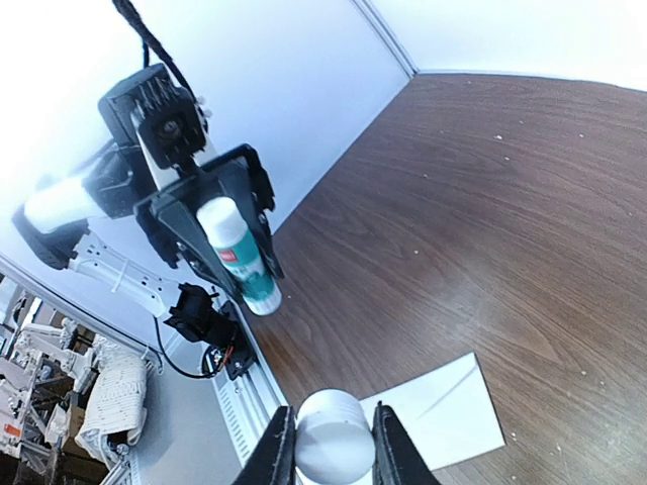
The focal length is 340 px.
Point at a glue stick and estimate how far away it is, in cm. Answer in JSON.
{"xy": [229, 236], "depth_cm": 17.5}
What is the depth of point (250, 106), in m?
0.694
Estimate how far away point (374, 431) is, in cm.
8.4
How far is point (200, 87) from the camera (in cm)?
62.7
